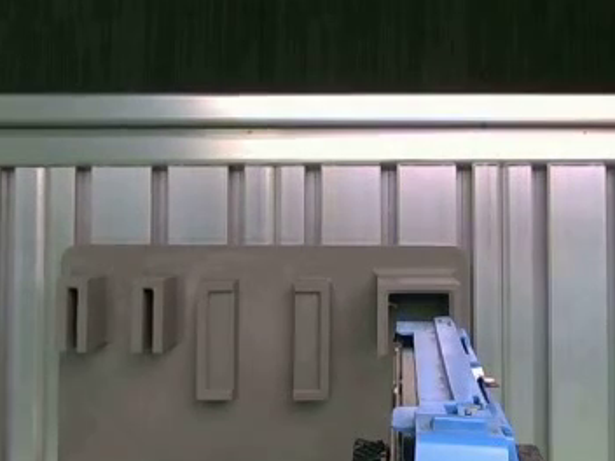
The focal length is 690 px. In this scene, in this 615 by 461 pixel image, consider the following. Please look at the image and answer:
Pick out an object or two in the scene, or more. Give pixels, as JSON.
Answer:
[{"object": "disk", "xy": [442, 385]}]

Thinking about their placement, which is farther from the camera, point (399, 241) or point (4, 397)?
point (4, 397)

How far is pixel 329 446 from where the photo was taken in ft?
1.179

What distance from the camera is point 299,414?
36.0 cm

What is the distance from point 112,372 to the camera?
0.372m

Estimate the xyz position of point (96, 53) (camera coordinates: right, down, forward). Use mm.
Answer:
(-349, -299, 1194)

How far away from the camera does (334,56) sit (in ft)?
3.780

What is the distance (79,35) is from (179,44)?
0.168 m

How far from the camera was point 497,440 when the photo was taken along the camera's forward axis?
0.126 m

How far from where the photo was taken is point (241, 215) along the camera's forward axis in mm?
369

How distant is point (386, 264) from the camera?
354mm

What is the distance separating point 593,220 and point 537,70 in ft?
2.789

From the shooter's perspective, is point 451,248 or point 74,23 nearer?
point 451,248

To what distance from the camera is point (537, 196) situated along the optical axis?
0.355m

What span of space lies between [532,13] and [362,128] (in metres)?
0.895

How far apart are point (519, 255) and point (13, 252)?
263 millimetres

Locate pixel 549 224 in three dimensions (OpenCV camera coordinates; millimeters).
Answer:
(128, -3, 352)

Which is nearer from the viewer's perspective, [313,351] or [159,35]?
[313,351]
